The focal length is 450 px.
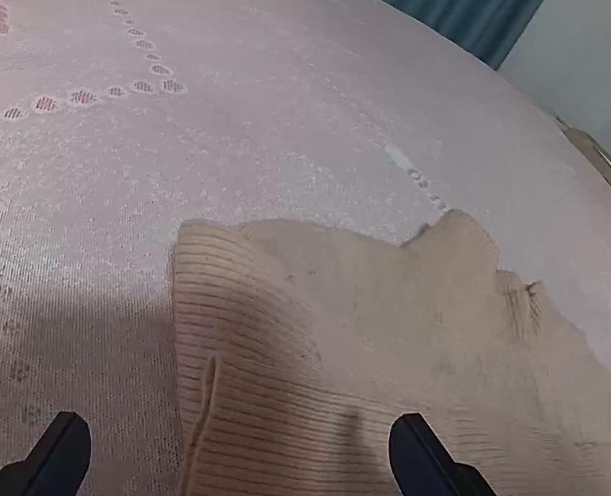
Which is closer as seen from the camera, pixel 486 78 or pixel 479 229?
pixel 479 229

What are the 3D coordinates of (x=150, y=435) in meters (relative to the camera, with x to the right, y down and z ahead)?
(-0.052, 0.063, 0.137)

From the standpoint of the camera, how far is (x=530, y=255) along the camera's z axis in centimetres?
39.8

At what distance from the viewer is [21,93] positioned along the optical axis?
0.755 feet

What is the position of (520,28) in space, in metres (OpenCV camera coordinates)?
(1.027, -1.036, 1.758)

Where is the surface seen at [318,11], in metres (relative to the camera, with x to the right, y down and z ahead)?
(0.034, -0.408, 0.701)

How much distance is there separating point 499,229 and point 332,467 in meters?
0.33

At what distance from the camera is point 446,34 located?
6.096 feet

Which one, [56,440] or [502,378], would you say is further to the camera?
[502,378]

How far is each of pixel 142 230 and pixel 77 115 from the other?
0.333 feet

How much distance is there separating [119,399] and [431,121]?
0.49m

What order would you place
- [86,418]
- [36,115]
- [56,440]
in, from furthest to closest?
[36,115] → [86,418] → [56,440]

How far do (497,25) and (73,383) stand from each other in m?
2.21

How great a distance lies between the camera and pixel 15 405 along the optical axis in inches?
4.70

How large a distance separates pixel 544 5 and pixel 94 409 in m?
2.33

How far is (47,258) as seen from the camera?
164mm

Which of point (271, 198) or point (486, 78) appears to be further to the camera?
point (486, 78)

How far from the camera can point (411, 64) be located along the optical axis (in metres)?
0.71

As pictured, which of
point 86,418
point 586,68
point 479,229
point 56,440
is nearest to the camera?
point 56,440

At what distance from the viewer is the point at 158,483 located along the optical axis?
0.13m

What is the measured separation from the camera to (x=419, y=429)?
4.06 inches

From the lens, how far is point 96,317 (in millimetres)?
158

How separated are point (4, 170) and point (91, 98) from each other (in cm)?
9.1
